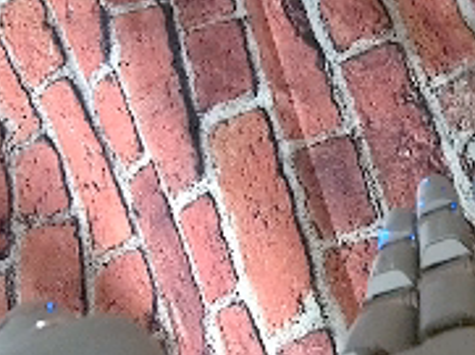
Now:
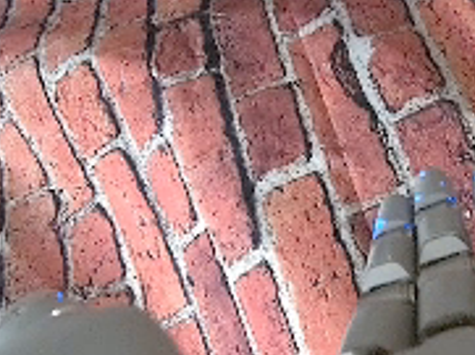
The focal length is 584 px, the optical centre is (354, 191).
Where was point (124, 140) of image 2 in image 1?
[71, 69]
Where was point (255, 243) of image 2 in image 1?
[200, 174]
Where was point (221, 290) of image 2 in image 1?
[166, 221]
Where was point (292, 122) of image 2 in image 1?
[240, 57]
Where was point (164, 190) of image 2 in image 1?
[110, 121]
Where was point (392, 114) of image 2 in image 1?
[339, 53]
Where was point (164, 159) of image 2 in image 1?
[111, 89]
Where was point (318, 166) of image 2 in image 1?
[265, 102]
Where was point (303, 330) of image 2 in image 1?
[243, 259]
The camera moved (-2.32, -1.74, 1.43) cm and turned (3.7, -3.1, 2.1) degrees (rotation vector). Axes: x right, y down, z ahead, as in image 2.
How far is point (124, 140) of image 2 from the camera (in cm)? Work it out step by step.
Match in image 1: (71, 69)
Lens distortion: small, but non-square pixels can throw off triangulation
Estimated depth ≈ 62.3 cm
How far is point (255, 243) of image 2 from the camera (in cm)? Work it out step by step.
Match in image 1: (200, 174)
Lens distortion: small, but non-square pixels can throw off triangulation
Estimated depth ≈ 52.0 cm
